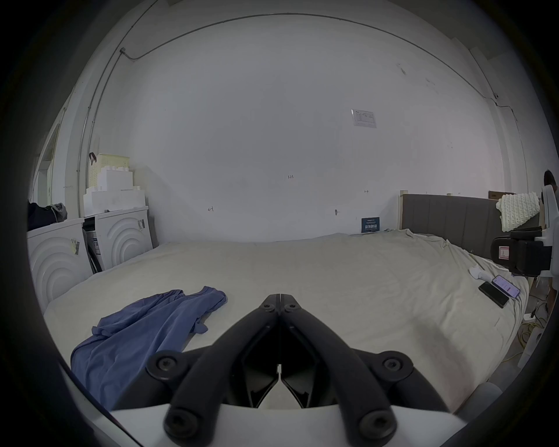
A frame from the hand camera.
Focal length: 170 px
Is the spot at column 326, row 310 less than 700mm out from the lens? Answer yes or no.
=> yes
Tell me the distance from the viewpoint to the spot at column 235, row 153. I need it in mm. Just the number.
=> 1166
How far does the spot at column 240, row 256 lie from the point of view of this shot, in mm? Just the number.
=> 878
quick check: the spot at column 216, row 176 or the spot at column 244, row 323 closer to cam?
=> spot at column 244, row 323
